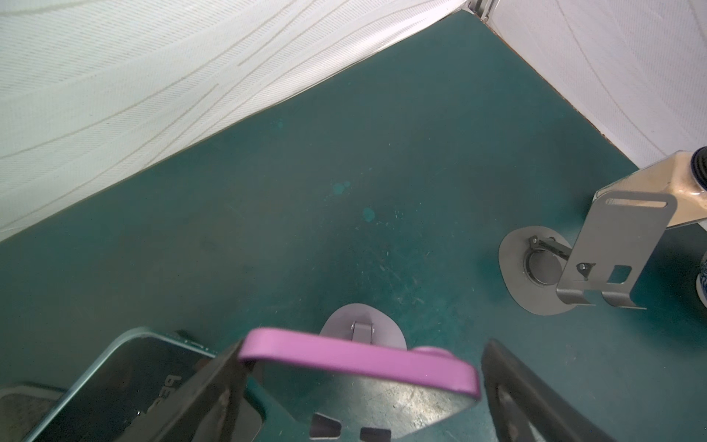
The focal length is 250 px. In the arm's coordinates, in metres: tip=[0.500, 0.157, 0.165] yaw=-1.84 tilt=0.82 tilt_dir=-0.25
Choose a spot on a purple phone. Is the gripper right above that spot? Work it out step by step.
Purple phone: pixel (408, 379)
Where the gripper would land: (363, 354)
Offset right in the picture ≈ 0.013 m
Offset up in the picture ≈ -0.002 m
Picture right, in the arm's axes = (cos(yaw), sin(yaw)) = (cos(-1.84), sin(-1.84)) = (-0.266, -0.964)
Picture up, in the arm's axes = (-sin(yaw), cos(yaw)) = (0.964, -0.266)
Move = offset right × picture right + offset up × picture up = 0.013 × (-0.266, -0.964) + (-0.002) × (0.964, -0.266) = (-0.005, -0.012) m
New position = tip + move = (0.500, 0.157) + (-0.005, -0.012) = (0.495, 0.145) m
Distance to move = √((-0.005)² + (-0.012)²) = 0.013 m
Lined up (within 0.02 m)? 0.013 < 0.02, so yes
